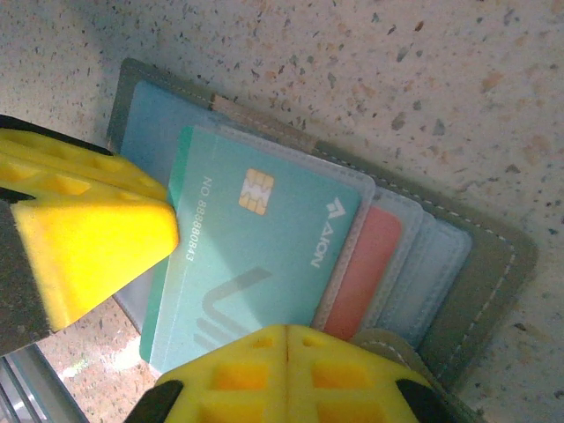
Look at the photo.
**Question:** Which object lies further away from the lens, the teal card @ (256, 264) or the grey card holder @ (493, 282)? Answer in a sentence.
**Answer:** That would be the teal card.

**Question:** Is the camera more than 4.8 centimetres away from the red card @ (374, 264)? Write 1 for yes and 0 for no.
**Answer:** 1

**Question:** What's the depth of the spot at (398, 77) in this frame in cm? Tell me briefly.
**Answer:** Roughly 8.5 centimetres from the viewpoint.

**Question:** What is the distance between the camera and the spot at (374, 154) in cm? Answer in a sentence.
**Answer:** I'd estimate 9.0 centimetres.

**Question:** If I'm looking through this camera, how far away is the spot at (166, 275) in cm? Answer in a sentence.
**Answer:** Its depth is about 11.2 centimetres.

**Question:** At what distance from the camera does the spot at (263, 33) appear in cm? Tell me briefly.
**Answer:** Maybe 10.9 centimetres.

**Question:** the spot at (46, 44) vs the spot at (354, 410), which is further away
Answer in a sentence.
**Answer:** The spot at (46, 44) is the more distant one.

